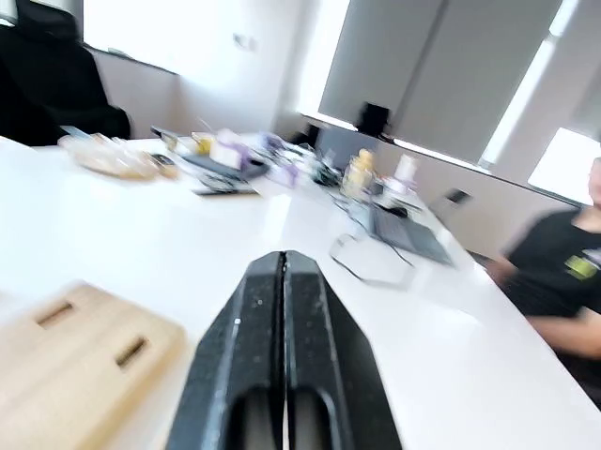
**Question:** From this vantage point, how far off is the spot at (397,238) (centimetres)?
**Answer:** about 83.6 centimetres

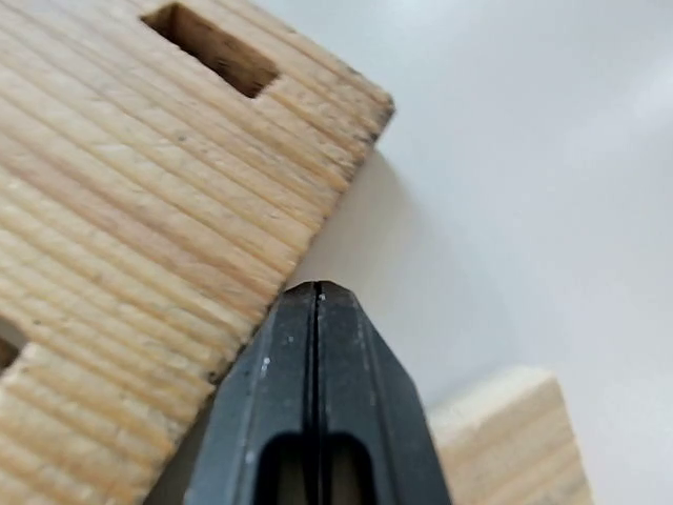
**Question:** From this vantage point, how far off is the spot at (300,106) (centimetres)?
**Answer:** about 9.9 centimetres

